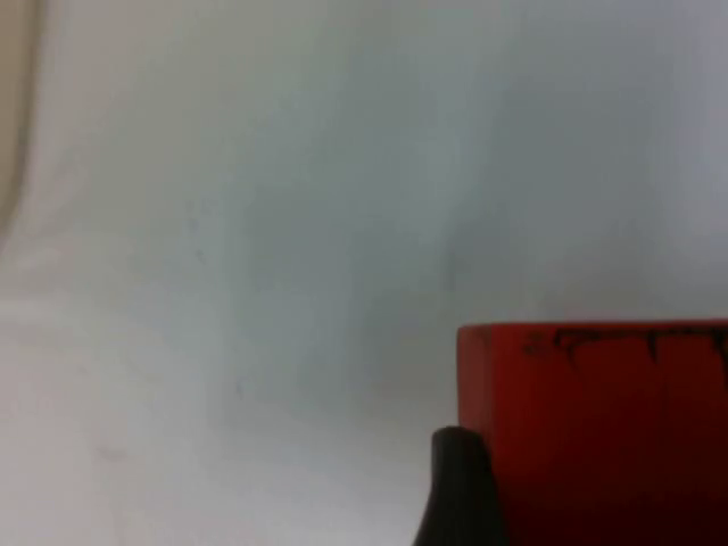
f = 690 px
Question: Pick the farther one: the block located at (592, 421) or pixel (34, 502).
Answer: pixel (34, 502)

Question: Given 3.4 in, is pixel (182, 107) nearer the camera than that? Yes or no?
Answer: no

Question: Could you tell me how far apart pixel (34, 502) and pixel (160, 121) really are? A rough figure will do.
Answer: 4 in

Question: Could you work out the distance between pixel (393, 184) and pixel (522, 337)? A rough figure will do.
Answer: 3 in

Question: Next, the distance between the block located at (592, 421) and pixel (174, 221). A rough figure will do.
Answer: 5 in

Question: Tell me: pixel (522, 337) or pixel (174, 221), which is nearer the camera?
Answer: pixel (522, 337)

